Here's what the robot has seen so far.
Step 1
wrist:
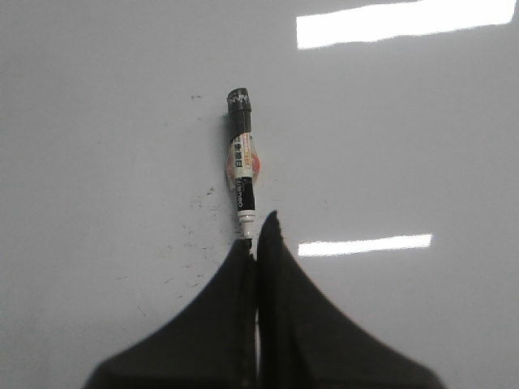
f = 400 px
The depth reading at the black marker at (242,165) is 33.0cm.
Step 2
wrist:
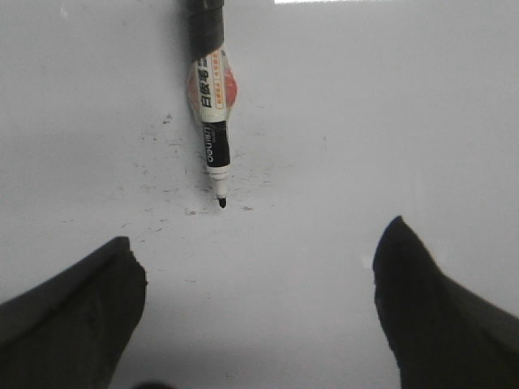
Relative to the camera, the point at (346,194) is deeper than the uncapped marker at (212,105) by 5.3cm.
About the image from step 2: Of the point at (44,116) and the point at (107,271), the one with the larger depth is the point at (44,116).
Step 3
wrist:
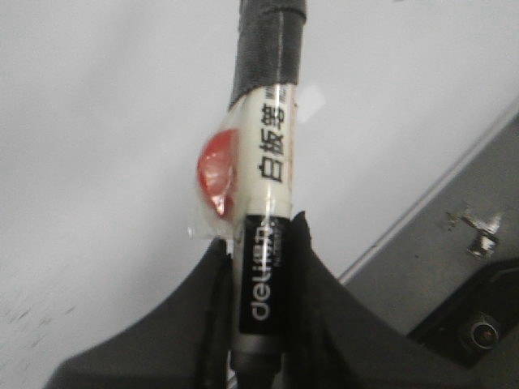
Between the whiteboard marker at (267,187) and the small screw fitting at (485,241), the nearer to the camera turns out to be the whiteboard marker.
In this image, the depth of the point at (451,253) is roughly 109.0cm.
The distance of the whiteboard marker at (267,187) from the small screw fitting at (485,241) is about 115.1cm.
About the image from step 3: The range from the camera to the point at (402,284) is 110.0cm.
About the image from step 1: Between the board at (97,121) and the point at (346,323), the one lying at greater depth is the board at (97,121).
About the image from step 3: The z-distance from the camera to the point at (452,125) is 40.9cm.
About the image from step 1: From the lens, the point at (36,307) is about 33.5cm away.
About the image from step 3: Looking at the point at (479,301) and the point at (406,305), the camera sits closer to the point at (479,301).
